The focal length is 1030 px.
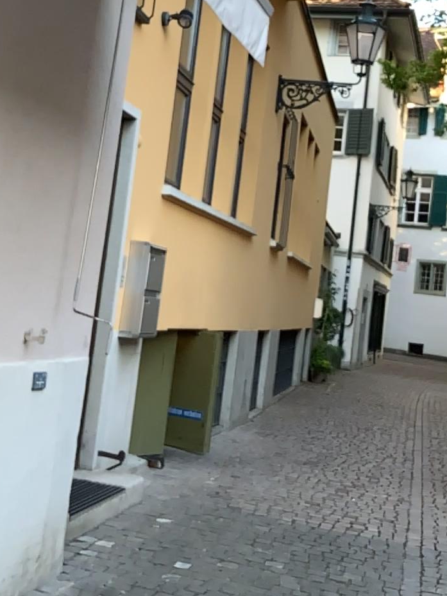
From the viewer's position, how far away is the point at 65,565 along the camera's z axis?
4.95 m

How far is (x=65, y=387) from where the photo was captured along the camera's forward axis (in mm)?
4726

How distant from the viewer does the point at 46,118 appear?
433cm

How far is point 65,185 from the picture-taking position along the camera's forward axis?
4.57 m

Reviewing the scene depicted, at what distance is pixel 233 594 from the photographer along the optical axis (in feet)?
15.9

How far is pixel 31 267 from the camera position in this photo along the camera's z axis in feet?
14.4
